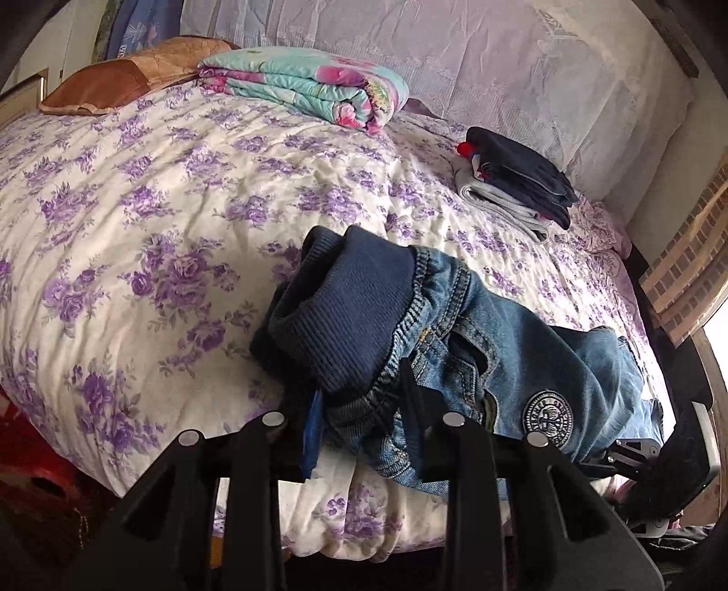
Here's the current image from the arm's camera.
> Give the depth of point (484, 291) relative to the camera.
Approx. 16.6 centimeters
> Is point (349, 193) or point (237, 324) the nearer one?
Point (237, 324)
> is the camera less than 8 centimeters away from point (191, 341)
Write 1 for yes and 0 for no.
0
